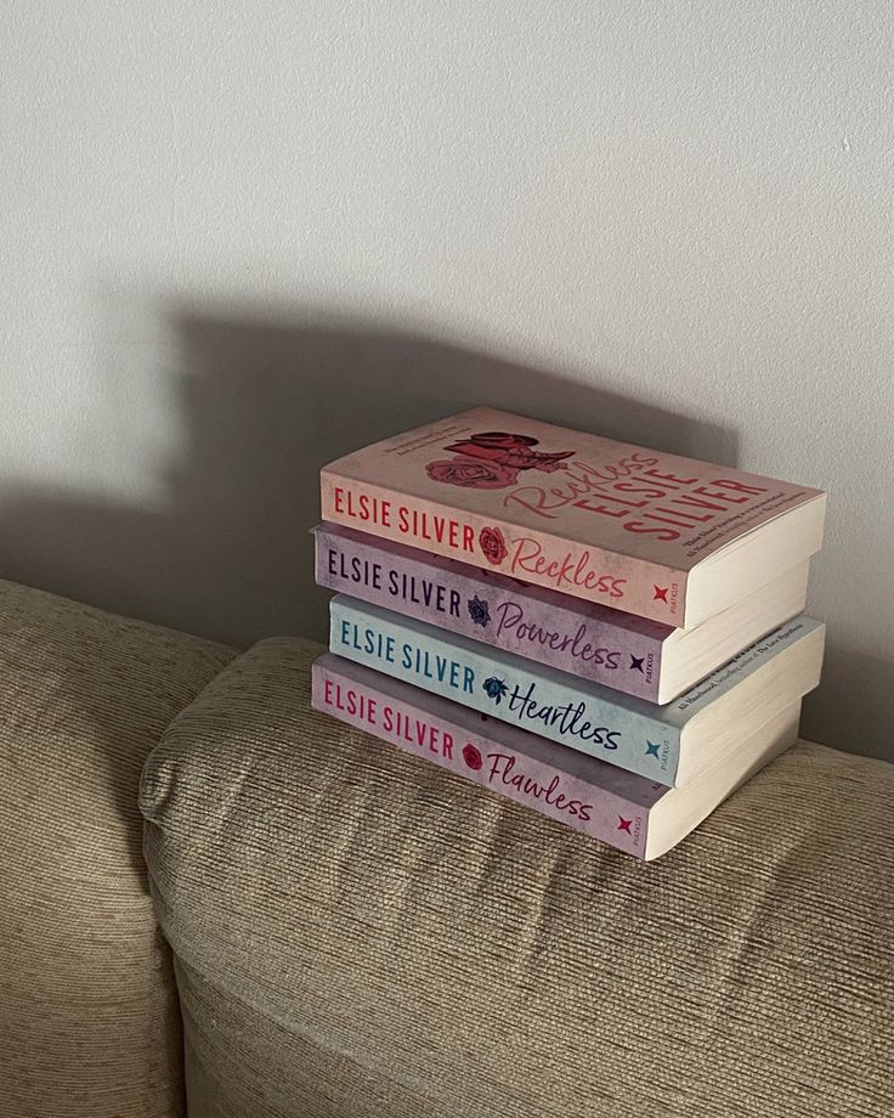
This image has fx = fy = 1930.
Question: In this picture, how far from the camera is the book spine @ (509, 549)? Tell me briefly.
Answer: I'd say 86.7 centimeters.

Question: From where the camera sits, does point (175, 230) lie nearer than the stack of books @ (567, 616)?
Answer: Nope.

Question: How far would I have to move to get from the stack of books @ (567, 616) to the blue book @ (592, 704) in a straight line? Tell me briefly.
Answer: Best guess: 4.1 centimeters.

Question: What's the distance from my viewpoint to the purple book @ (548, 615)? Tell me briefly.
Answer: Looks like 87.0 centimeters.

